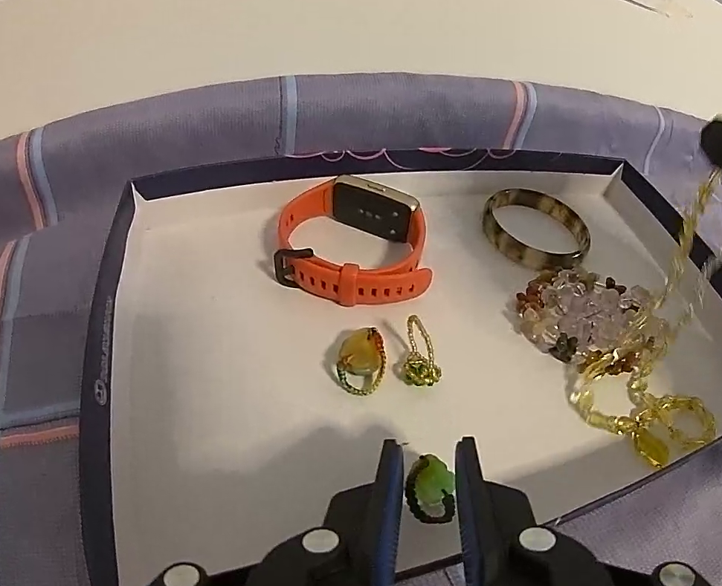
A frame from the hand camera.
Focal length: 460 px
Compute the depth of the point at (430, 536) in camera coordinates.
=> around 127 mm
What distance separates the point at (662, 218) from the camera?
=> around 237 mm
which is nearer, the point at (462, 412) or the point at (609, 10)
=> the point at (462, 412)
is the point at (151, 230) behind the point at (615, 125) depth-wise
=> no
I'm wondering how far the point at (512, 3) is from the point at (462, 412).
=> around 280 mm
Depth to the point at (512, 3), please.
=> around 264 mm
